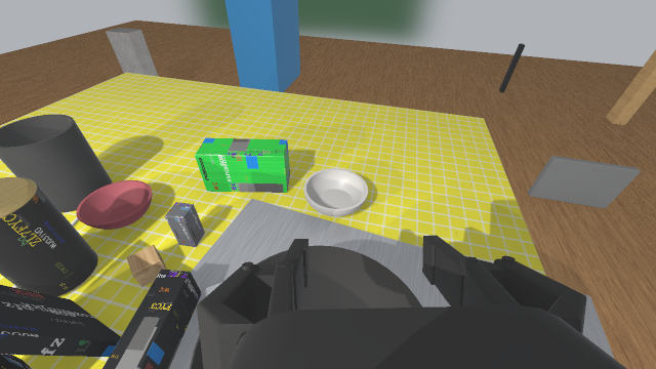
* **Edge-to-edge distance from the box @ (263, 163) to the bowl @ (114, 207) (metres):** 0.068 metres
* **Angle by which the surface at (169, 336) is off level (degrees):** 90°
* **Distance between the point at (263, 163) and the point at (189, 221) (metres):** 0.126 metres
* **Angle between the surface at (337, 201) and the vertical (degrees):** 90°
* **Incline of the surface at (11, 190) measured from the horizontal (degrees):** 0°
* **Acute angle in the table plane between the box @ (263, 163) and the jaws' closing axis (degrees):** 0°
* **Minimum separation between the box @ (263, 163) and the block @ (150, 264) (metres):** 0.124 metres
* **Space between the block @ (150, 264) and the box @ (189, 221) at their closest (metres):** 0.024 metres
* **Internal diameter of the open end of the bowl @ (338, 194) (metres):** 0.086 metres
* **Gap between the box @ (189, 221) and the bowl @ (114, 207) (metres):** 0.058 metres
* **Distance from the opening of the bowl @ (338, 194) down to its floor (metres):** 0.027 metres
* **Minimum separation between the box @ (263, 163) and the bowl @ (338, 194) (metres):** 0.032 metres
